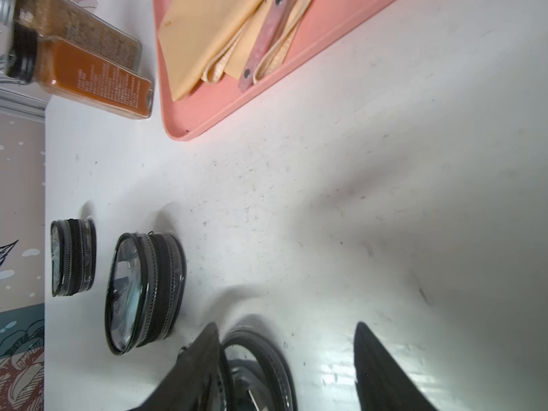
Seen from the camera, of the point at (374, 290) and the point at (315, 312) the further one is the point at (315, 312).
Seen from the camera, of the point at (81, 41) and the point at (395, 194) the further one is the point at (81, 41).
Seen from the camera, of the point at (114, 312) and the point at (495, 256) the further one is the point at (114, 312).
